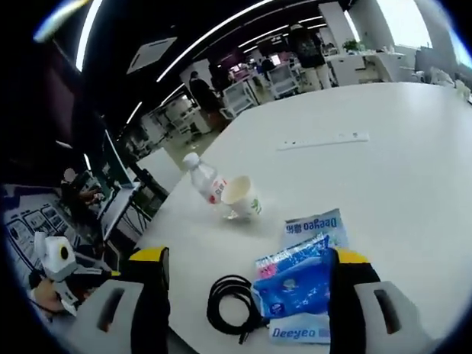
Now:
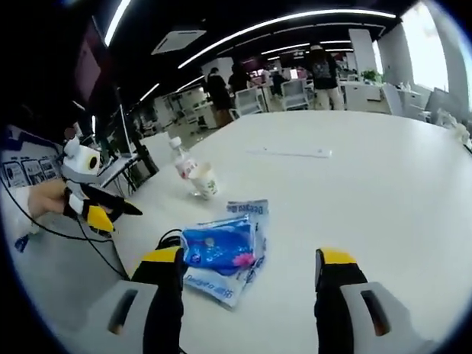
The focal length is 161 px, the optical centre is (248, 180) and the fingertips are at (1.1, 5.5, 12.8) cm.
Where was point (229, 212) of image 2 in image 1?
[292, 234]
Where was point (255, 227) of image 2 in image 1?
[335, 246]
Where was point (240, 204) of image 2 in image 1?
[304, 220]
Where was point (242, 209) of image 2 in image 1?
[308, 227]
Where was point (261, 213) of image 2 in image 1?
[334, 225]
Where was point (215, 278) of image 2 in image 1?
[311, 321]
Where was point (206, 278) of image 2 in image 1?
[300, 325]
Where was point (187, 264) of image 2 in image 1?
[268, 318]
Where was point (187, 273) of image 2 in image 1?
[272, 327]
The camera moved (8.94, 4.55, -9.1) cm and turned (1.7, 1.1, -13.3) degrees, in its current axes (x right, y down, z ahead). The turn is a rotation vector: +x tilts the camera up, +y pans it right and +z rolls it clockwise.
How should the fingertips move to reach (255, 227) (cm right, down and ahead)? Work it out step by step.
In image 1: (335, 246)
Lens distortion: too large to triangulate
Depth ≈ 30.1 cm
Right of the camera ≈ 1.5 cm
Down from the camera ≈ 9.2 cm
From the fingertips = (right, down, depth) − fingertips = (1.5, 9.2, 30.1) − (1.1, 5.5, 12.8) = (0.4, 3.7, 17.3) cm
Would the fingertips close on that exact spot? no
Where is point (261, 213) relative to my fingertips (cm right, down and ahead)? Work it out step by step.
In image 1: (334, 225)
Lens distortion: too large to triangulate
Depth ≈ 31.8 cm
Right of the camera = (x − centre x) × depth / focal length = (261 − 248) × 31.8 / 161 = 2.6 cm
Down from the camera = (y − centre y) × depth / focal length = (213 − 180) × 31.8 / 161 = 6.5 cm
From the fingertips = (right, down, depth) − fingertips = (2.6, 6.5, 31.8) − (1.1, 5.5, 12.8) = (1.5, 1.0, 19.0) cm
Would the fingertips close on that exact spot? no
